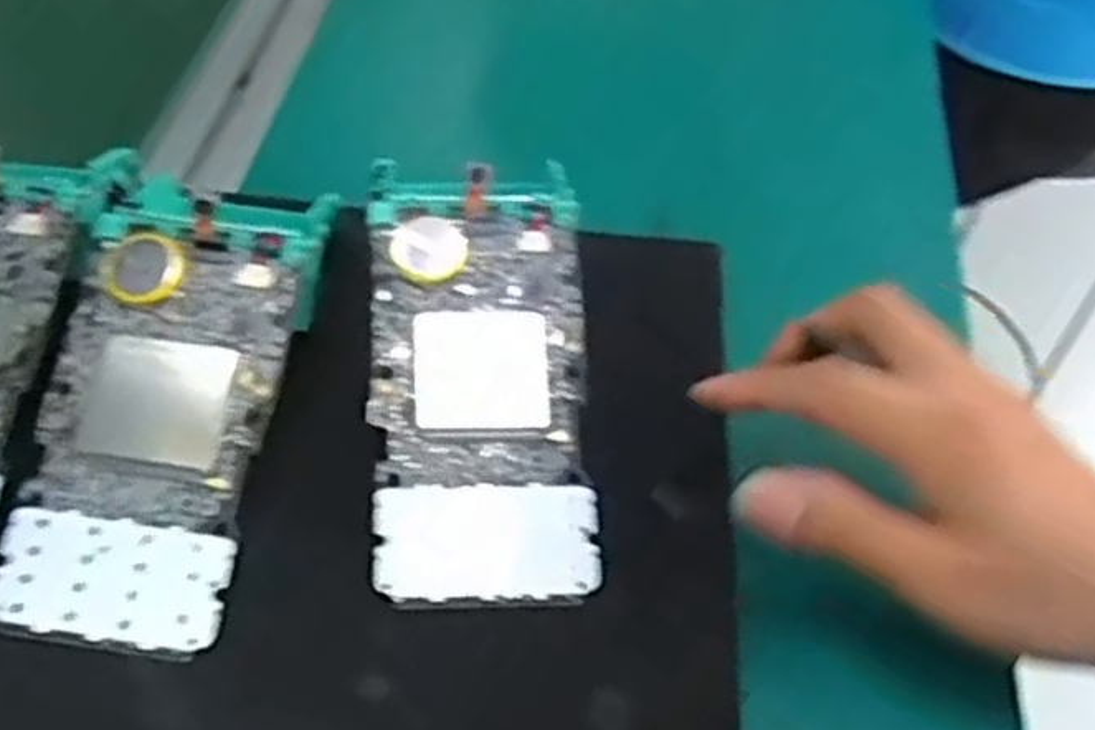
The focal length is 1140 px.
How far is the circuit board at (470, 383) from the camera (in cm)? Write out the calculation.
Edge pixels: (475, 163), (489, 606)
Real span ≈ 14.1 cm
Span in the image = √((489 - 475)² + (606 - 163)²) = 443 px
Depth = focal length × real span / span in the image = 1140 × 14.1 / 443 = 36.3 cm
